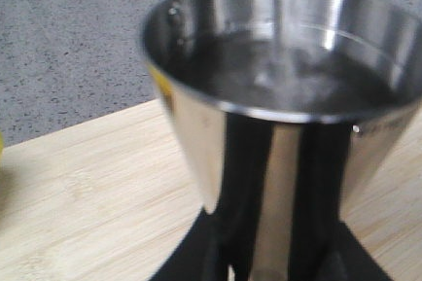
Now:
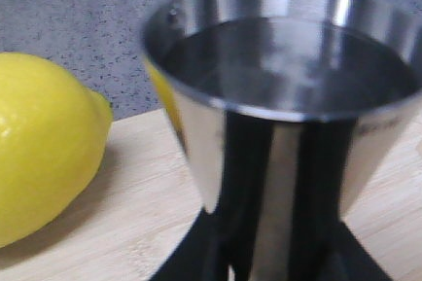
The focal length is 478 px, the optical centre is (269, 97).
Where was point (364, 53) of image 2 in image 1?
moved
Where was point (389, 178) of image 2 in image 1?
hidden
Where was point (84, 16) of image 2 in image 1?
out of view
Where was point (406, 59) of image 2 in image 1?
moved
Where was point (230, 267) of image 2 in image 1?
on the gripper
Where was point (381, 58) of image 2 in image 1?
moved
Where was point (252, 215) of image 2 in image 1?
on the gripper
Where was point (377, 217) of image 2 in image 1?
hidden
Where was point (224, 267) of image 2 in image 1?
on the gripper
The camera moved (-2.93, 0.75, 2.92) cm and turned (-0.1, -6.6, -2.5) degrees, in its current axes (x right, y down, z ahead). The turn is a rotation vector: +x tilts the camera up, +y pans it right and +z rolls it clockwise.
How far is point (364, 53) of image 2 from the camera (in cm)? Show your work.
Same point in image 1: it moved, so can't triangulate
Depth ≈ 9.1 cm
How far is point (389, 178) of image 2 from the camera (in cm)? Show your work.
Same point in image 1: hidden, so can't triangulate
Depth ≈ 21.8 cm
